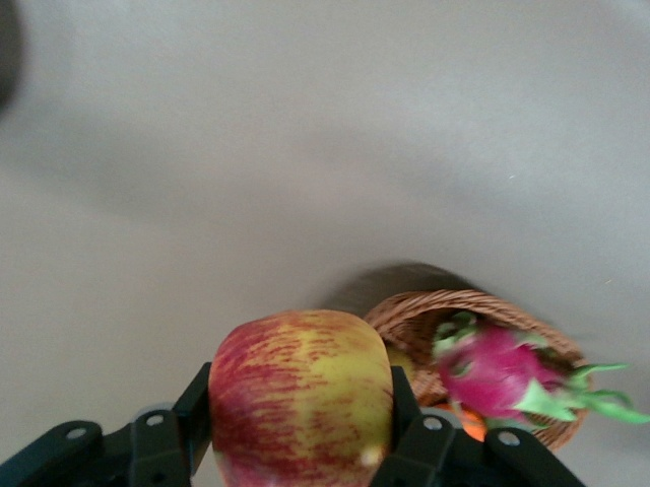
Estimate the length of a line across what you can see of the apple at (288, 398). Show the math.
True size ≈ 5.6 cm
Edges: (209, 398), (391, 398)
Size in the image = 391 − 209 = 182 px
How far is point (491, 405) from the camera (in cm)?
39.1
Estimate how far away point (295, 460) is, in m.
0.102
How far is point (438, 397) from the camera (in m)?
0.514
